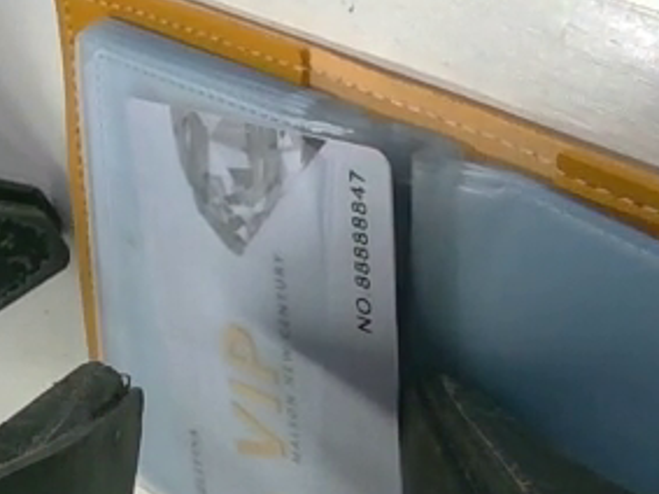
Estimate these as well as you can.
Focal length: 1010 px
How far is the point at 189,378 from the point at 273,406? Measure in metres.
Somewhere around 0.021 metres.
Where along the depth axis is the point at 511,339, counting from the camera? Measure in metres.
It's about 0.136 metres away.
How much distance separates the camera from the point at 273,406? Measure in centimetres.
Somewhere near 17.0 centimetres.
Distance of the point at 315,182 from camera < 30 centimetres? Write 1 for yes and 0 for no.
1
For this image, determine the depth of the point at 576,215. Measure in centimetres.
About 12.4 centimetres.
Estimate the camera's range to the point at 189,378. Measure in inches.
Looks like 7.2 inches.
